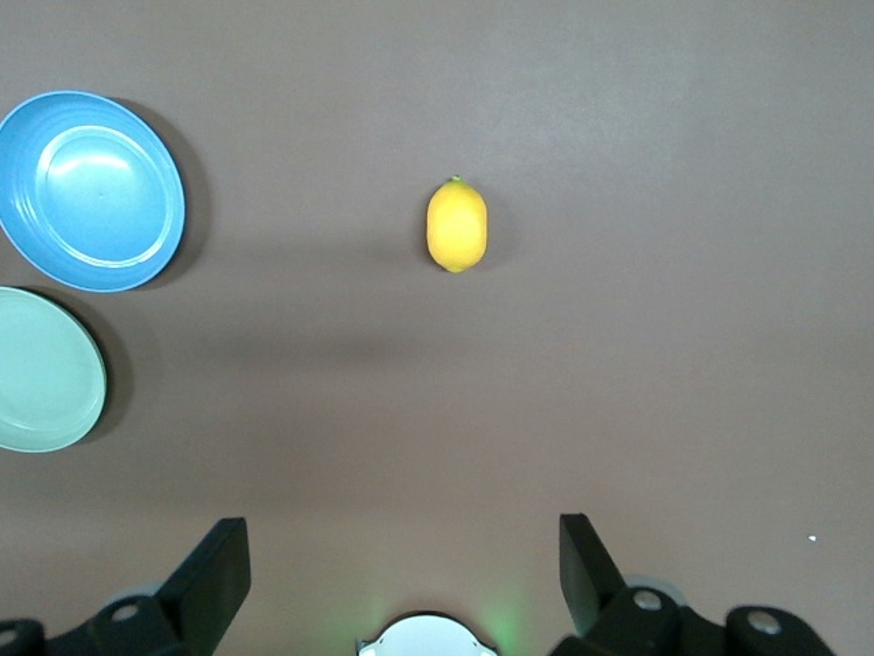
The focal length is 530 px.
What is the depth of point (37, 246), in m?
0.548
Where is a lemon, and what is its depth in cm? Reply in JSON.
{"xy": [456, 208], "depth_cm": 49.5}
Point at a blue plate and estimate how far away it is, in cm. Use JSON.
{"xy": [92, 198], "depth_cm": 54.1}
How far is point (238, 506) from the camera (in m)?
0.644
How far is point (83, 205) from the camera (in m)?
0.543
